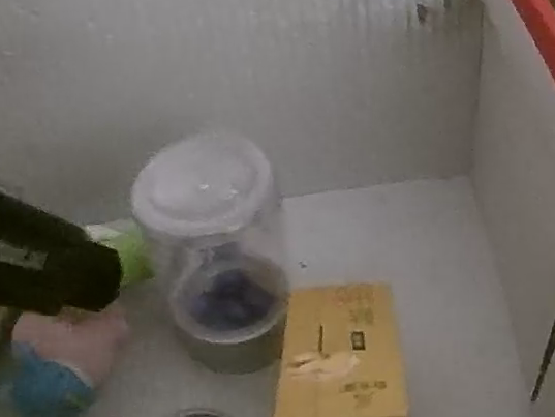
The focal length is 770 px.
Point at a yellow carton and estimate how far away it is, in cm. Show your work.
Pixel: (339, 406)
Edges: (276, 402), (408, 400)
Size in pixels = √((408 - 276)² + (402 - 400)²) = 132 px
Actual size ≈ 2.9 cm
Distance from the camera = focal length × actual size / size in pixels = 770 × 2.9 / 132 = 16.9 cm
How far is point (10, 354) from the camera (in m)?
0.225
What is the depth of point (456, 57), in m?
0.223
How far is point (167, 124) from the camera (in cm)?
24.3
